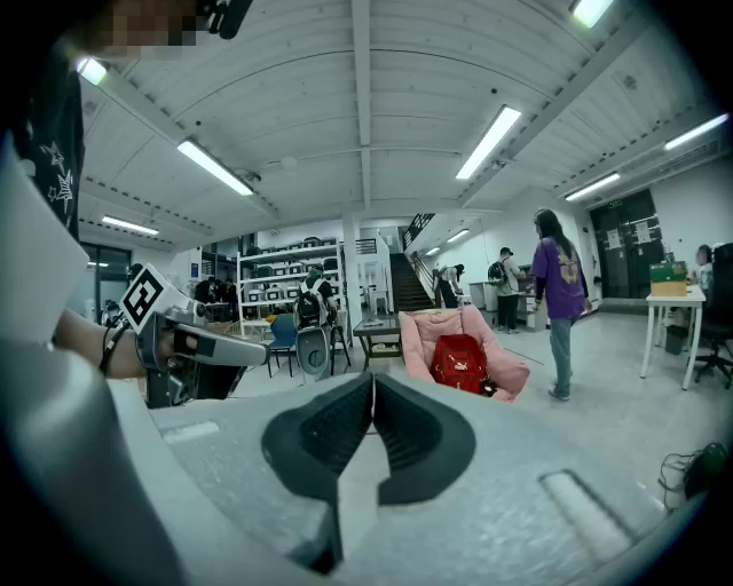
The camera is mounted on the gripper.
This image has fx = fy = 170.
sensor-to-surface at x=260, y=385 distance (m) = 1.83
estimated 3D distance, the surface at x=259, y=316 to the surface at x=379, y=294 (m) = 3.64
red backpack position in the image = x=458, y=363
